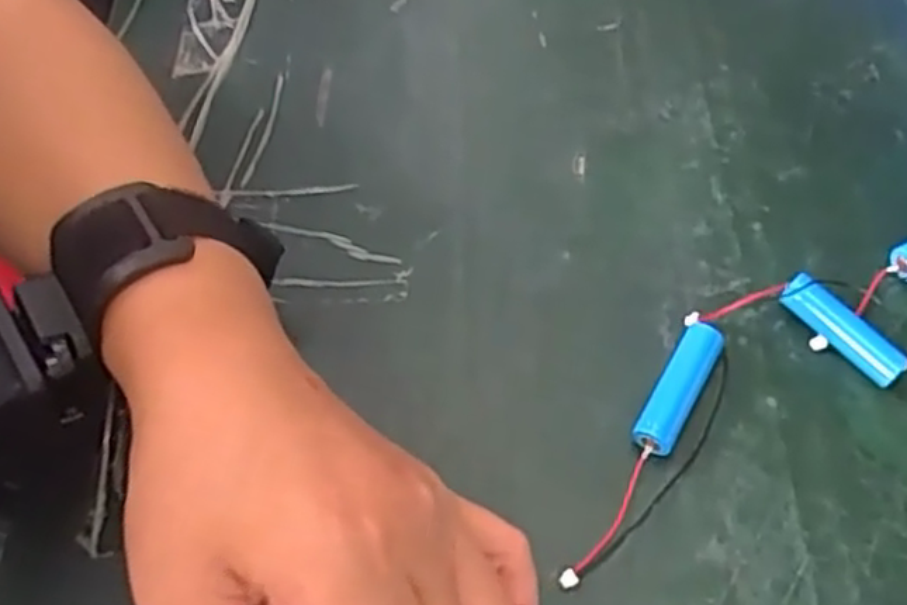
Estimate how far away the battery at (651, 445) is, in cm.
30.9
